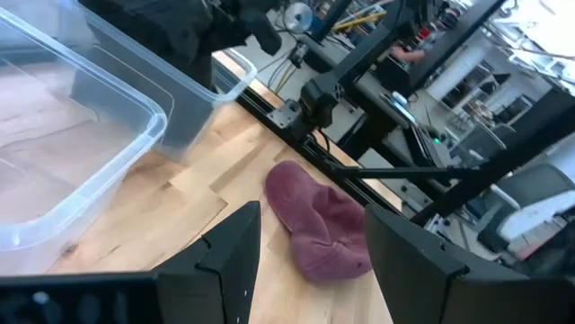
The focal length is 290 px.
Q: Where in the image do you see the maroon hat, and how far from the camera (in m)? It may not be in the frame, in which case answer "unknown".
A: (x=314, y=224), 0.521 meters
